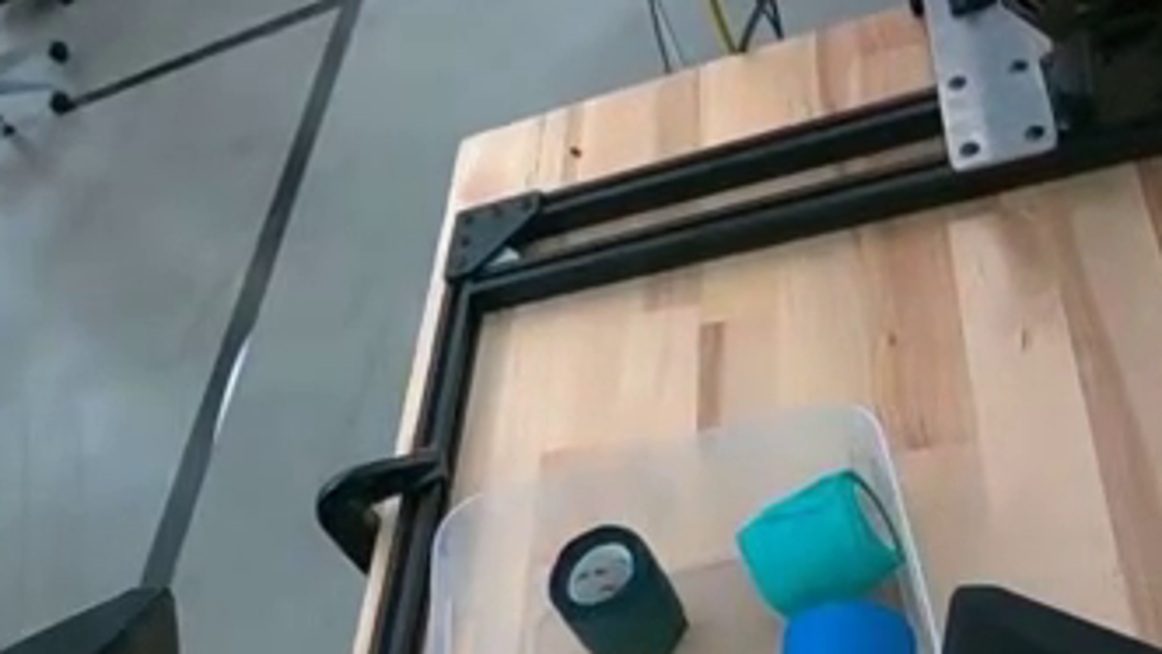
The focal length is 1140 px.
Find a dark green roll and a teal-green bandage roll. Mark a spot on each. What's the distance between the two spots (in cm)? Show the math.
Dark green roll: pixel (614, 596), depth ≈ 46.7 cm
Teal-green bandage roll: pixel (817, 543), depth ≈ 45.5 cm
Difference in the image plane ≈ 8.3 cm
Depth difference = 46.7 - 45.5 = 1.2 cm
Distance = sqrt(difference in the image plane^2 + depth difference^2) = sqrt(8.3^2 + 1.2^2) = 8.4 cm
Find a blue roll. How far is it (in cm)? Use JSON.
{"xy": [848, 641], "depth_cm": 43.1}
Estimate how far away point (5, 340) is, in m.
2.765
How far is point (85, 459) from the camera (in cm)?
232.2
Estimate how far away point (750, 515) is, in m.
0.524
